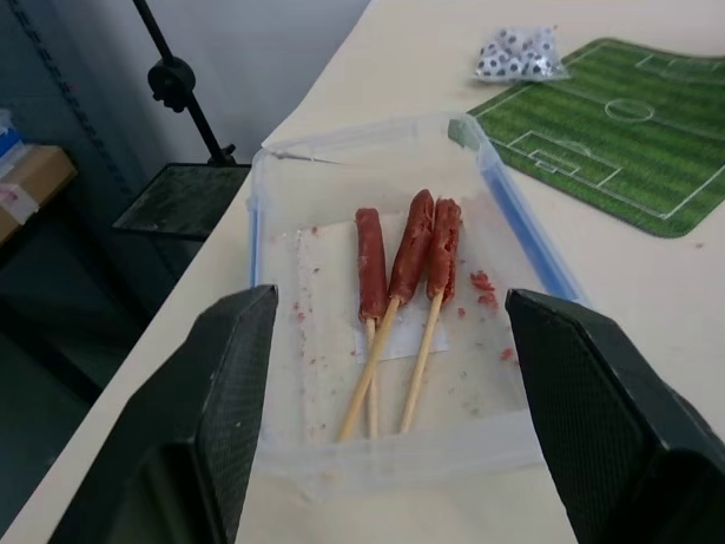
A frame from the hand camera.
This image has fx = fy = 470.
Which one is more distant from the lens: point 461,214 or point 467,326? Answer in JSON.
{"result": "point 461,214"}
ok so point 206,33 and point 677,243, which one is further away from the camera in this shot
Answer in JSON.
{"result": "point 206,33"}
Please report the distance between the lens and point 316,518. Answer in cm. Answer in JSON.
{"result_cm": 20.7}
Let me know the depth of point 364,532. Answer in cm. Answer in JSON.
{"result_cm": 20.0}
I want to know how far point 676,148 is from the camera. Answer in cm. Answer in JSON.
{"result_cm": 34.1}
